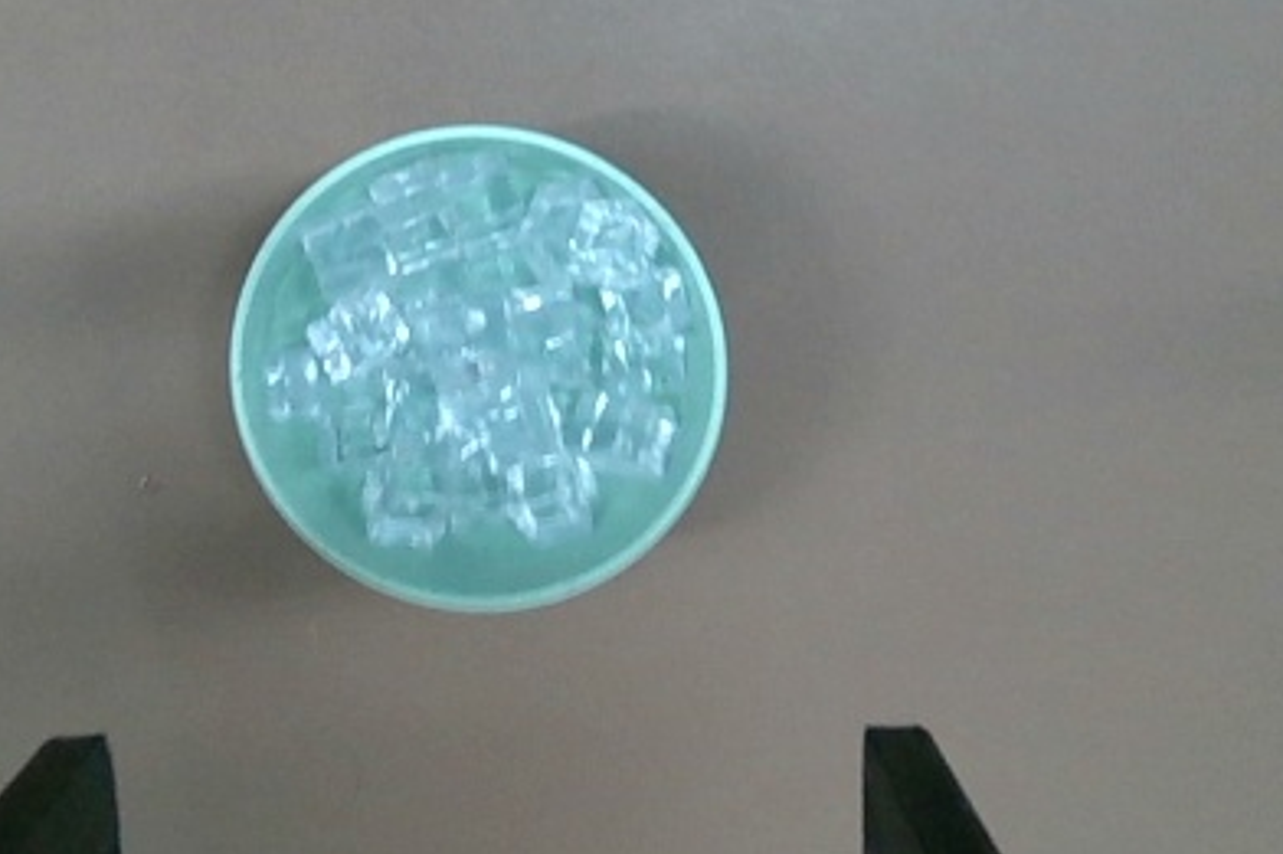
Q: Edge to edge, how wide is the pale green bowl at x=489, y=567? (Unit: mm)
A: Just about 135 millimeters.
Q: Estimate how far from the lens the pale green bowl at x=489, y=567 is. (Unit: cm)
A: About 36.5 centimeters.
